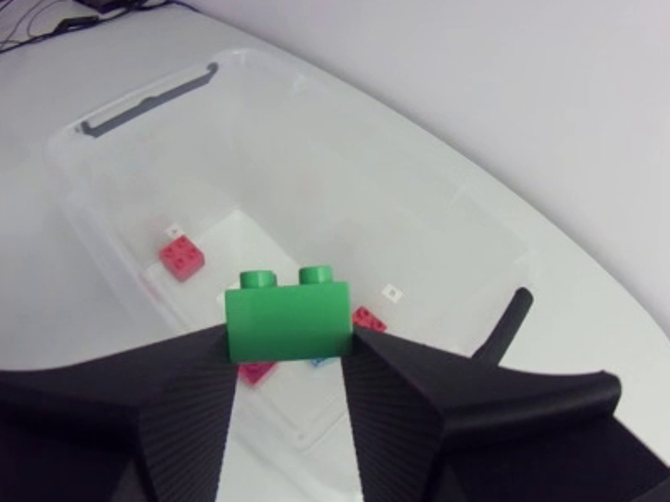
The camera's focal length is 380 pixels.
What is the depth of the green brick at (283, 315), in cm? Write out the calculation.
Real size ≈ 3.3 cm
Edge pixels: (225, 319), (352, 311)
Size in pixels = √((352 − 225)² + (319 − 311)²) = 127 px
Depth = focal length × real size / size in pixels = 380 × 3.3 / 127 = 9.9 cm
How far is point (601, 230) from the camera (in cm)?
41.3
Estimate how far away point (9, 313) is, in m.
0.309
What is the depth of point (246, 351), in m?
0.095
